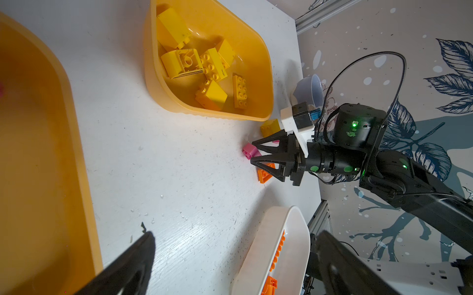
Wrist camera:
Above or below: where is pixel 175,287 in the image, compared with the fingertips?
below
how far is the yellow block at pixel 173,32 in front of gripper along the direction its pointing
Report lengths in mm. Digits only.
209
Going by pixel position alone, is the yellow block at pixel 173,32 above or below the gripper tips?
above
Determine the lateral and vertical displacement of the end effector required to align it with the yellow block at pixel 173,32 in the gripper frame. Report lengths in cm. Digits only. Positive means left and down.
(+8.3, -11.4)
